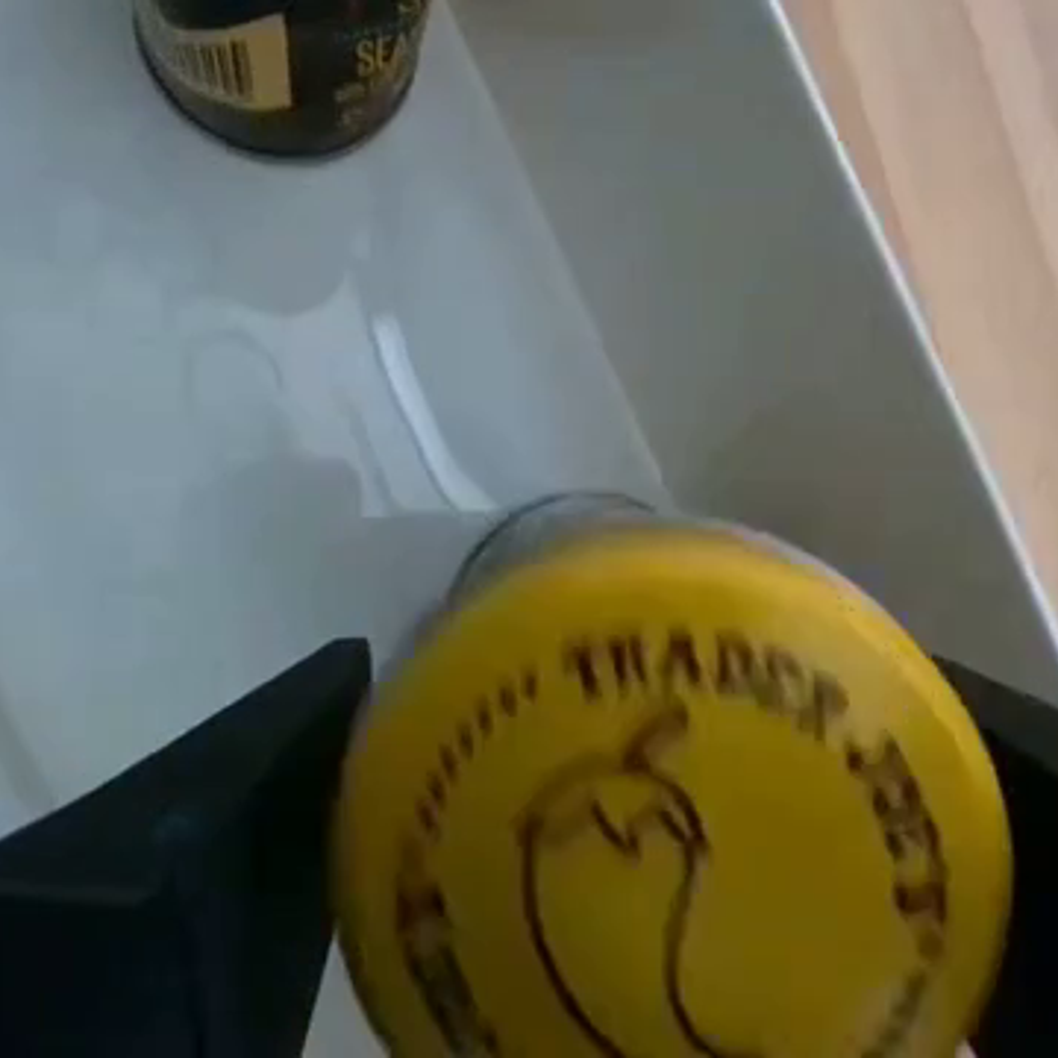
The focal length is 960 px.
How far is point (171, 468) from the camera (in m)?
0.168
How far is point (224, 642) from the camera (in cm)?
16.8
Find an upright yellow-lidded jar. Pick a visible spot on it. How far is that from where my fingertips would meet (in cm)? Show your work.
Where the fingertips would meet: at (595, 684), depth ≈ 10.9 cm
Upright yellow-lidded jar: at (671, 794), depth ≈ 6.5 cm
Ahead = object depth - fingertip depth = 6.5 - 10.9 = -4.4 cm
Right of the fingertips ≈ 0.1 cm
Down from the fingertips ≈ 0.0 cm
Distance = √(ahead² + right² + down²) = √((-4.4)² + 0.1² + 0.0²) = 4.4 cm
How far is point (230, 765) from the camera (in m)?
0.074
